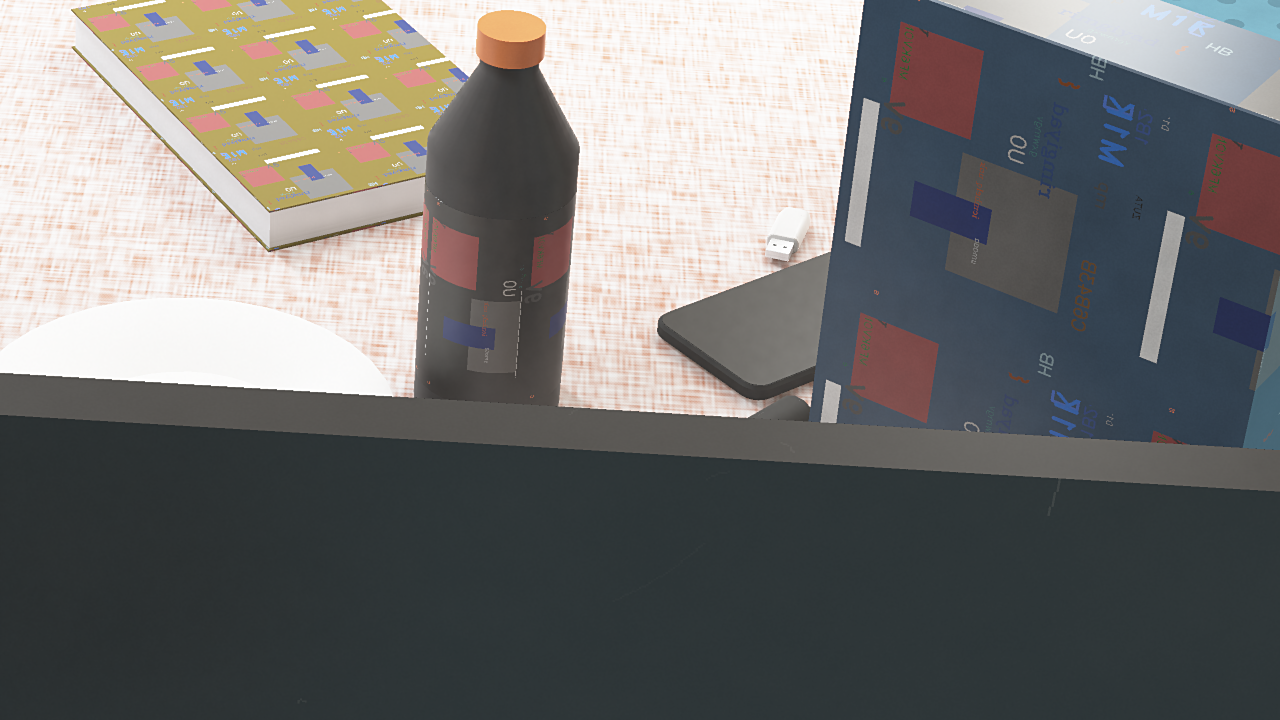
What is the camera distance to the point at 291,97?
5.665ft

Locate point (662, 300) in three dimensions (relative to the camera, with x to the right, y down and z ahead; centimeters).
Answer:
(1.1, -2.9, 163.4)

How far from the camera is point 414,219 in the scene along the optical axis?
1.680 m

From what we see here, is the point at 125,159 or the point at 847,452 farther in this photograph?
the point at 125,159

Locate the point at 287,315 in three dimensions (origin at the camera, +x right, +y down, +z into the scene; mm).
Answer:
(-164, -21, 1560)

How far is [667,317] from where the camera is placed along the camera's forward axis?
5.268 feet

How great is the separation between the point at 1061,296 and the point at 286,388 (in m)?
0.410

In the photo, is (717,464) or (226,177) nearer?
(717,464)

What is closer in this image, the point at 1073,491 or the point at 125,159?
the point at 1073,491

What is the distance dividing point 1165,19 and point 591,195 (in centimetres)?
51.0

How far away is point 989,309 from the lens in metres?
1.301

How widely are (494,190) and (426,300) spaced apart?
0.076 meters

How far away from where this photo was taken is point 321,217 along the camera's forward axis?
1651 millimetres

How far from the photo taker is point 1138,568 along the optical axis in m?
0.912

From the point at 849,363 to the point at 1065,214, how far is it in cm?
12.9

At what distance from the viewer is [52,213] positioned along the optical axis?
1.656m

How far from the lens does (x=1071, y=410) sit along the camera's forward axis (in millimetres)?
1299
